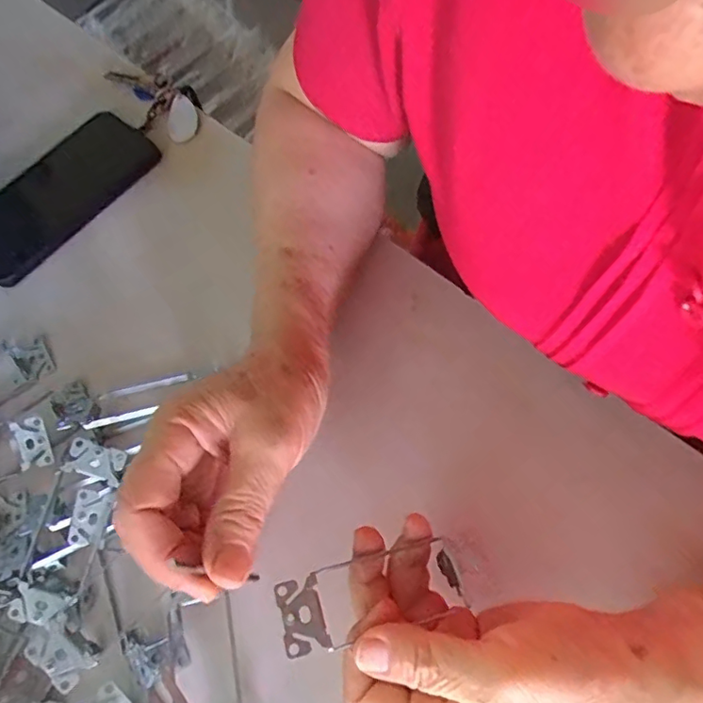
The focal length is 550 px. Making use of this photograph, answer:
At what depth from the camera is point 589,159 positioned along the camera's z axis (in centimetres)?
23.3

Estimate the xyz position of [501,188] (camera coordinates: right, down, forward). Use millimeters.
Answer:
(70, -76, 256)

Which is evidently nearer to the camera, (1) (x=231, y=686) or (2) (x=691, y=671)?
(2) (x=691, y=671)

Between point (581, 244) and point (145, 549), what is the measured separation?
0.767 feet

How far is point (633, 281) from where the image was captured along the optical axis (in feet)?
0.810

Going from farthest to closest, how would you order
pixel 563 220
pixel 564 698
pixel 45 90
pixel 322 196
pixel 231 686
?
pixel 45 90 → pixel 322 196 → pixel 231 686 → pixel 563 220 → pixel 564 698

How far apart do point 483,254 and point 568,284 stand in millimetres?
44

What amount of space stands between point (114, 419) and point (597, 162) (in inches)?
12.15

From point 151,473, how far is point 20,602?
0.158 meters

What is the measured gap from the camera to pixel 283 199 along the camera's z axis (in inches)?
13.82

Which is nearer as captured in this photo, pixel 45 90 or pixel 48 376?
pixel 48 376

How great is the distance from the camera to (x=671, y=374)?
252 mm

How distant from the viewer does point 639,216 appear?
0.773 feet

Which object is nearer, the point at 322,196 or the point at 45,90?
the point at 322,196

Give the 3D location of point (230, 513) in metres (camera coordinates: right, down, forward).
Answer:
(-0.053, 0.071, 0.237)

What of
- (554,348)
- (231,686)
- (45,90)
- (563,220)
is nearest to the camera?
(563,220)

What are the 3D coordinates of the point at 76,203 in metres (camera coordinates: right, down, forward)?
(-0.260, -0.140, 0.518)

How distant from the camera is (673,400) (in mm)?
257

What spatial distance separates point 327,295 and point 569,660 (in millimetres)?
227

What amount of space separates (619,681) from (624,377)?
0.134 m

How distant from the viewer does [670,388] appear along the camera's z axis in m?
0.255

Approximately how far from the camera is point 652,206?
232 mm

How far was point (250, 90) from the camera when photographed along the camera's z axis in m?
0.926
